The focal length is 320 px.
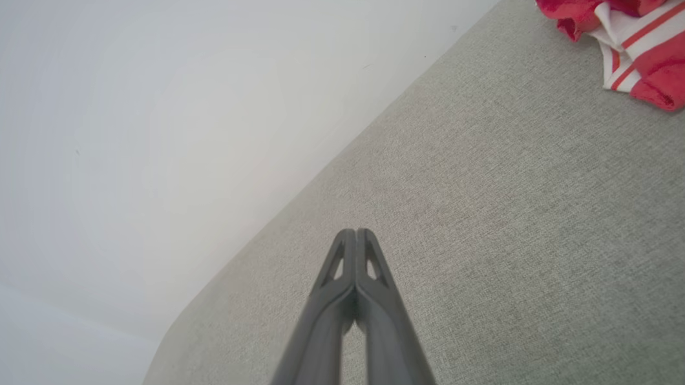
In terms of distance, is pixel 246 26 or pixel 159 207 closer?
pixel 246 26

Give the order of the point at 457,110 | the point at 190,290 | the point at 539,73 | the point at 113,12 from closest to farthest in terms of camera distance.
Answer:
the point at 539,73, the point at 457,110, the point at 113,12, the point at 190,290

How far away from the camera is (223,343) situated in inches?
14.57

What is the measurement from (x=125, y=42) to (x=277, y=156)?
310 millimetres

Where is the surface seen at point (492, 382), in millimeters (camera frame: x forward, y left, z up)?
(147, -69, -88)

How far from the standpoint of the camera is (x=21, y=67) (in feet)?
1.61

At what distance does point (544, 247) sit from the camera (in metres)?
0.16

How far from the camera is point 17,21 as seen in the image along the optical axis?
17.70 inches

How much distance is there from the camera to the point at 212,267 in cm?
82.4

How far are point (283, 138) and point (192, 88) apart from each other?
0.18 metres

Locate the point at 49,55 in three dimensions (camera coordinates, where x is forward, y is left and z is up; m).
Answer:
(0.497, 0.469, 0.219)

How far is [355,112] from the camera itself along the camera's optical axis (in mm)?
609

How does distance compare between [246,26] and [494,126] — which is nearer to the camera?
[494,126]

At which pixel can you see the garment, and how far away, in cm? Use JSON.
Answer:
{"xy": [649, 9], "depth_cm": 14.9}

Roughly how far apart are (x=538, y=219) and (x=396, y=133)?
192mm

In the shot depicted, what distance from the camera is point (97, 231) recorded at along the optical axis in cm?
70.3

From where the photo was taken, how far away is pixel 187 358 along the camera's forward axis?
0.44 metres

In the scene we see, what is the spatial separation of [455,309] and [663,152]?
125 mm
